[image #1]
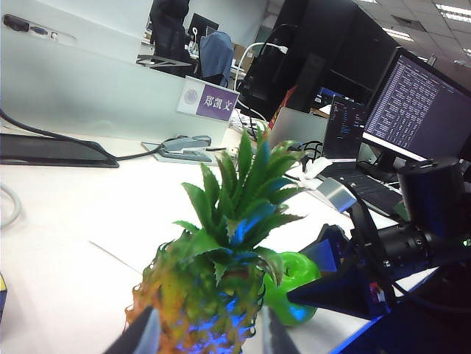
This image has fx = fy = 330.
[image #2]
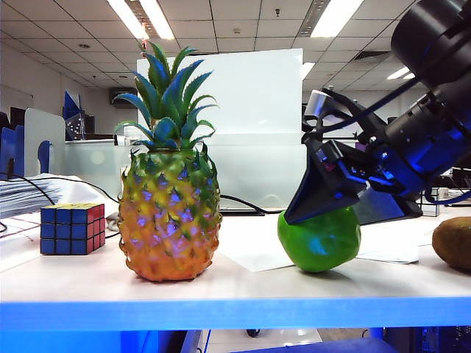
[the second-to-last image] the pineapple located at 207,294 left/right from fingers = left 16 millimeters
